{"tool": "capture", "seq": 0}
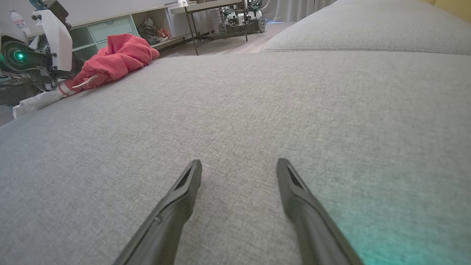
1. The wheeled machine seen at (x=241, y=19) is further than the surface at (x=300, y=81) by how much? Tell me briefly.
Depth difference is 261.4 cm.
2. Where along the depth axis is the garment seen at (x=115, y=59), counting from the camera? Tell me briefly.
I'd estimate 30.5 cm.
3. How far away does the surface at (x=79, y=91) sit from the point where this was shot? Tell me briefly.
I'd estimate 31.3 cm.
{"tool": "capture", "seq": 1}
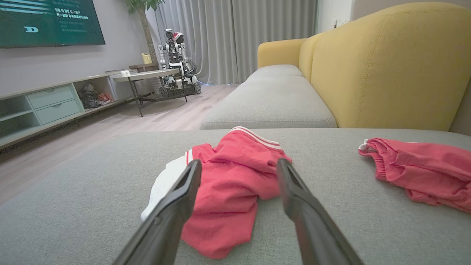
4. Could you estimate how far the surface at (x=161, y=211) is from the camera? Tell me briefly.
It's roughly 7.3 cm from the lens.
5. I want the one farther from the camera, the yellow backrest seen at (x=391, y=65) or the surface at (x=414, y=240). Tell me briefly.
The yellow backrest seen at (x=391, y=65) is farther.
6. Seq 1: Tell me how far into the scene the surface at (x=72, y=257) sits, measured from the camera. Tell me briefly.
It's 23.9 cm away.
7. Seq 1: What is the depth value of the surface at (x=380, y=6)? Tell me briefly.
The depth is 117.1 cm.
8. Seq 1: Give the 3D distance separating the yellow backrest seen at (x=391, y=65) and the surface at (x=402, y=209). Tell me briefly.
Just about 47.7 cm.
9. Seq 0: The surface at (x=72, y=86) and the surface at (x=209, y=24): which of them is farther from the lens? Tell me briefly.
The more distant is the surface at (x=209, y=24).
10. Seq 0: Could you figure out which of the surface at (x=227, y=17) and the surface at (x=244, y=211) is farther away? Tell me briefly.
The surface at (x=227, y=17) is the more distant one.
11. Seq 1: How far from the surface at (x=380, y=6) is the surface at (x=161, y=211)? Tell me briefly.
~164.5 cm
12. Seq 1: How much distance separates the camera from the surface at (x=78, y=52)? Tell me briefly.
It's roughly 239.6 cm from the lens.
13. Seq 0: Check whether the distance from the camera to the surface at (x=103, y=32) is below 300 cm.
Yep.
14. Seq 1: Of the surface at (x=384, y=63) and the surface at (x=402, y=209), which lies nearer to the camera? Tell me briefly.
The surface at (x=402, y=209), by the look of it.
